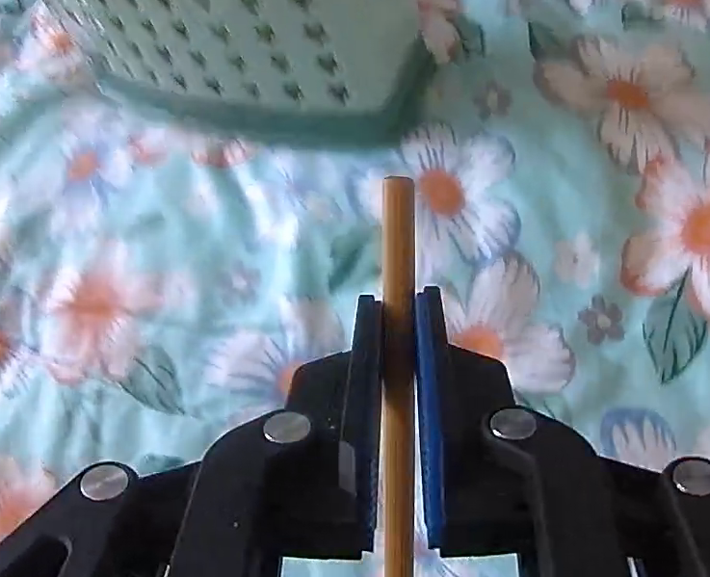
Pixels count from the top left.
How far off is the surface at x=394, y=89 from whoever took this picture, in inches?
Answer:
8.7 in.
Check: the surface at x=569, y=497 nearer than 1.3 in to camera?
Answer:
No.
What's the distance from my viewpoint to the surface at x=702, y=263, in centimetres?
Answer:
18.3 cm.
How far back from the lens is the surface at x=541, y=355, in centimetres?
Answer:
18.8 cm.
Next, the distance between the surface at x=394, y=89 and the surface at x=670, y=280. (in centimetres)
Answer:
12.7 cm.
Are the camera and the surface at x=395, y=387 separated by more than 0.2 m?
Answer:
No.
